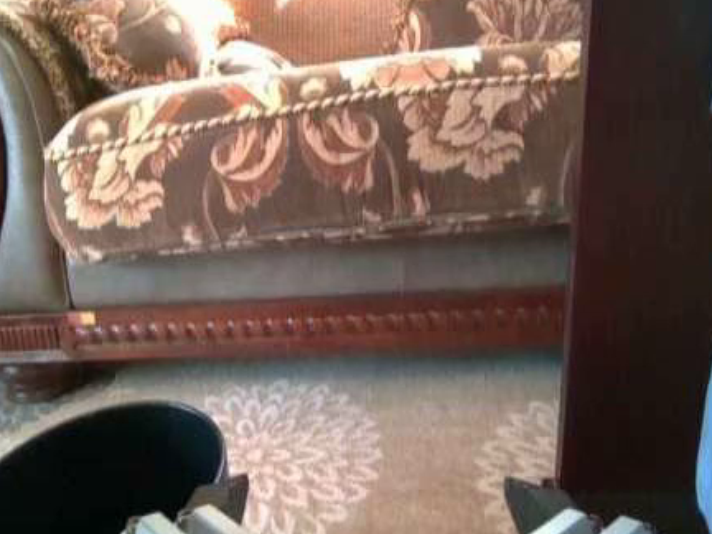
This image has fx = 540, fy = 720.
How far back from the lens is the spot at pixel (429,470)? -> about 85.6 cm
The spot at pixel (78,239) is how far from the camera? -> about 94.7 cm
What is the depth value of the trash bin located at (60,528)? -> about 49.2 cm
